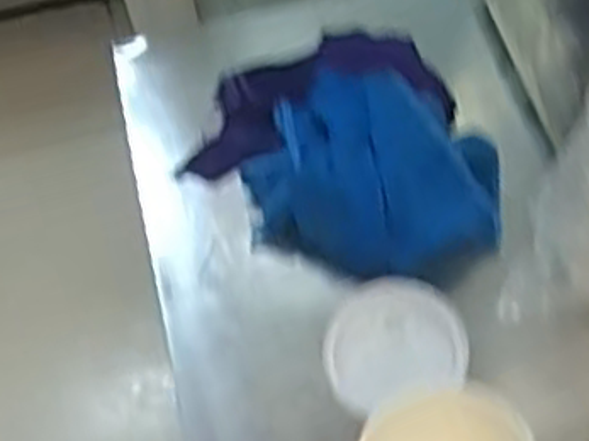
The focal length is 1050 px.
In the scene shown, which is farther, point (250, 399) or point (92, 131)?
point (92, 131)

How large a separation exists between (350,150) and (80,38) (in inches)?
49.88

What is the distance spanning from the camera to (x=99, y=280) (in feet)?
5.626

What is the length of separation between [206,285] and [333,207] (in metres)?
0.100

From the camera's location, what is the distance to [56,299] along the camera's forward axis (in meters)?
1.730

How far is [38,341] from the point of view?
1.695 meters

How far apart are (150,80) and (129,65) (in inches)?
0.92

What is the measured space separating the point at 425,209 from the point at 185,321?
168 mm

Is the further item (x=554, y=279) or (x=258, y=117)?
(x=258, y=117)

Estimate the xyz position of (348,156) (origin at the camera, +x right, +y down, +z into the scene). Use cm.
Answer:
(3.4, -4.0, 66.5)

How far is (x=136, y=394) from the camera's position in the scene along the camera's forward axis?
1600mm

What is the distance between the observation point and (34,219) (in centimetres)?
177.8

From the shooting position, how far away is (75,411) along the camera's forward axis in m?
1.606

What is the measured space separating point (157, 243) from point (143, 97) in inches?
4.50

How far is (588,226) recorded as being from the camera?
0.572 meters

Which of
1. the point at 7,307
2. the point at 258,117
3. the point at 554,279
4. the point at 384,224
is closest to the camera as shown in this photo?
the point at 554,279

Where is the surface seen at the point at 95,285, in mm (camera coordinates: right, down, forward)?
(-321, 106, 1718)

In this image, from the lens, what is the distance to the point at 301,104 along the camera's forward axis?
0.699 m

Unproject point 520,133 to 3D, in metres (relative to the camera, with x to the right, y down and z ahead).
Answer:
(0.164, -0.063, 0.762)

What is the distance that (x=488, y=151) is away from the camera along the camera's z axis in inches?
27.18

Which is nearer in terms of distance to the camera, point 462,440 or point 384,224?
point 462,440

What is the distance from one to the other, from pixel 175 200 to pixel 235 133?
0.203 feet

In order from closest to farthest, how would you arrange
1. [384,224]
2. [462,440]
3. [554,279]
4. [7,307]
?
1. [462,440]
2. [554,279]
3. [384,224]
4. [7,307]
